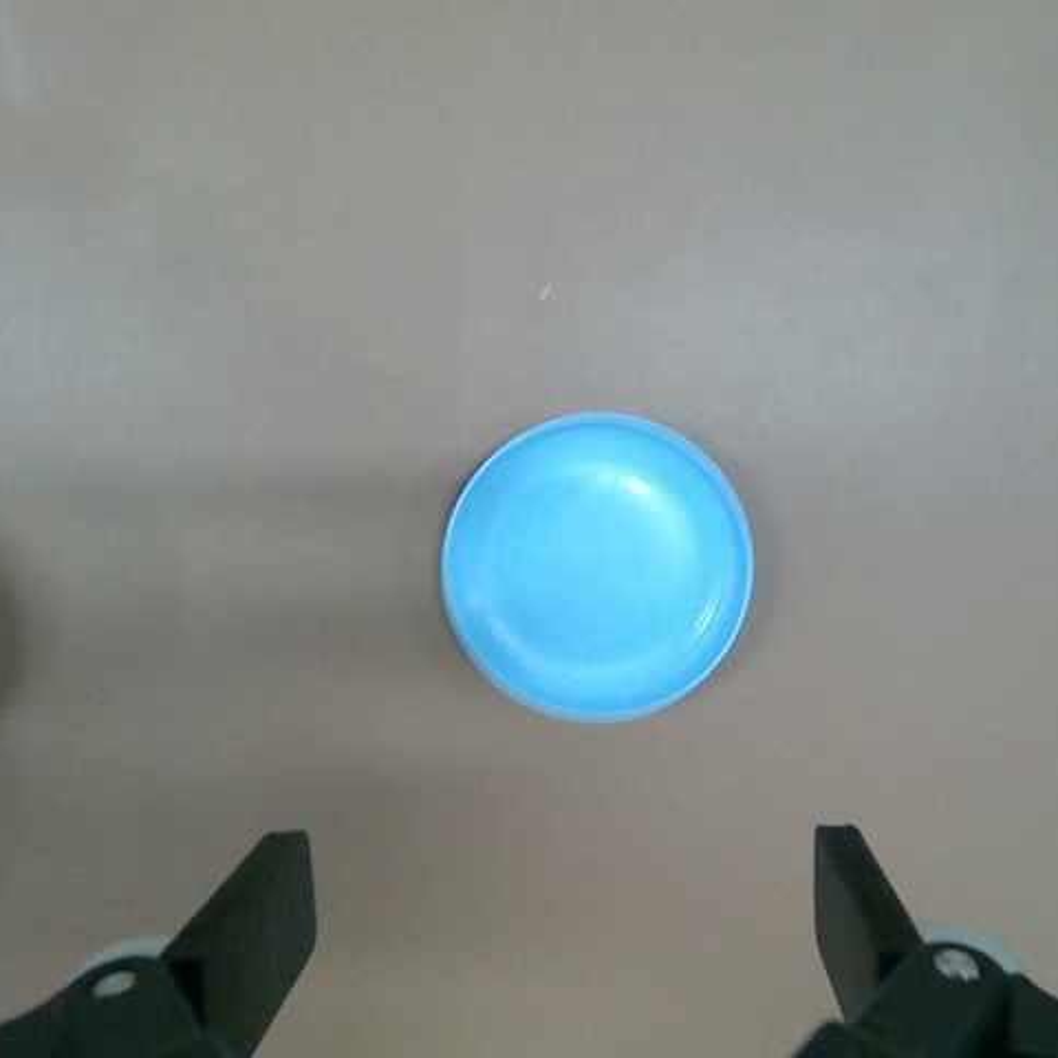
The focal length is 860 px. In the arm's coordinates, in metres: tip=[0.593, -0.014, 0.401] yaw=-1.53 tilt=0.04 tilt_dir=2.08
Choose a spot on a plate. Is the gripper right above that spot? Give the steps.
Plate: at (598, 545)
Going straight down, the gripper lands at: (618, 544)
Offset right in the picture ≈ -0.013 m
Offset up in the picture ≈ 0.000 m
Picture right, in the arm's axes = (cos(yaw), sin(yaw)) = (cos(-1.53), sin(-1.53)) = (0.041, -0.999)
Picture up, in the arm's axes = (-sin(yaw), cos(yaw)) = (0.999, 0.041)
Move = offset right × picture right + offset up × picture up = -0.013 × (0.041, -0.999) + 0.000 × (0.999, 0.041) = (-0.001, 0.013) m
New position = tip + move = (0.593, -0.014) + (-0.001, 0.013) = (0.592, -0.001) m
Distance to move = √((-0.001)² + 0.013²) = 0.013 m
Lined up (within 0.02 m)? 0.013 < 0.02, so yes
